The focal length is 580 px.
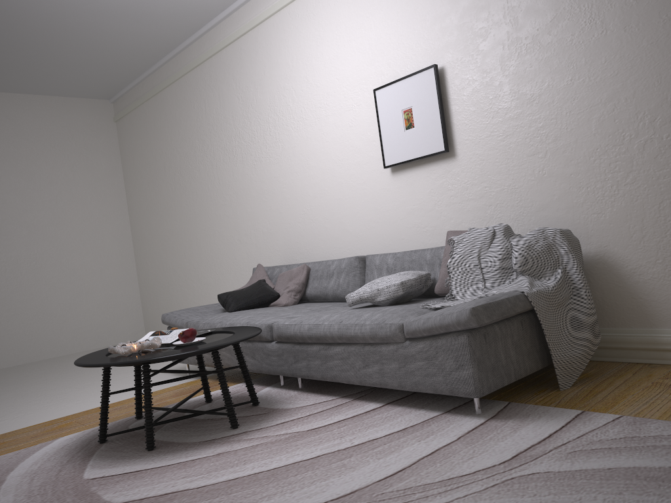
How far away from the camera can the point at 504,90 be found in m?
3.49

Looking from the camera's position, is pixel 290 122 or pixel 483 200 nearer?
pixel 483 200

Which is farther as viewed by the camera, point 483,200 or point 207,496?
point 483,200

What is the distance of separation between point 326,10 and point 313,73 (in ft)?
1.62

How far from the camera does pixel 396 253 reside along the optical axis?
388 centimetres

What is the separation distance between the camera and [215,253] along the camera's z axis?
620 centimetres

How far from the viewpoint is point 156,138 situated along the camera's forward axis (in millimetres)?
6922

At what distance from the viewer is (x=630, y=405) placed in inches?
95.2

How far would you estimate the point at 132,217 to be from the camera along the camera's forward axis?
7.70 meters

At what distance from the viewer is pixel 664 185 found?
289 cm

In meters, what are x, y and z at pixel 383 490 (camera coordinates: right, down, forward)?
(0.08, 0.78, 1.89)

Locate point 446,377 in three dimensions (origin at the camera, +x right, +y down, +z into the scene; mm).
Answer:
(386, 551, 2550)

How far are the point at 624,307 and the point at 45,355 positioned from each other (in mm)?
6509

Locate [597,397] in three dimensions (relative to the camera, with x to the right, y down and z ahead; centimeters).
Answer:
(107, 65, 260)

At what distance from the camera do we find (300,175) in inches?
197

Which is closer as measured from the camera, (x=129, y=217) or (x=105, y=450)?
(x=105, y=450)

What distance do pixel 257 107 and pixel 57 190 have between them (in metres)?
3.40

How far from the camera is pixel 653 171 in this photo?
9.60ft

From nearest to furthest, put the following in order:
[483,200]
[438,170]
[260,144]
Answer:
1. [483,200]
2. [438,170]
3. [260,144]

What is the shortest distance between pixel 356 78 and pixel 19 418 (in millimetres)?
3340

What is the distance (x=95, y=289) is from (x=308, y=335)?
205 inches

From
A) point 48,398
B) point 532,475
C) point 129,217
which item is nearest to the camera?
point 532,475

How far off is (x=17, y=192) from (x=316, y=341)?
545 centimetres
